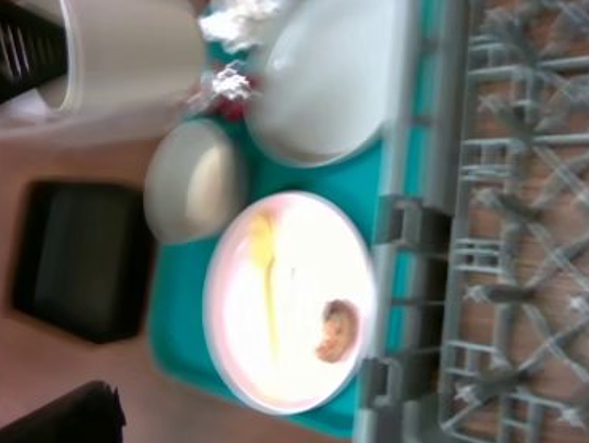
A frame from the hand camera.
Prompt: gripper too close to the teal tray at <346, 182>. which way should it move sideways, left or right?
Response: right

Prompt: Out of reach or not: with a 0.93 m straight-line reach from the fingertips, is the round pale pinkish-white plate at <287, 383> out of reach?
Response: No

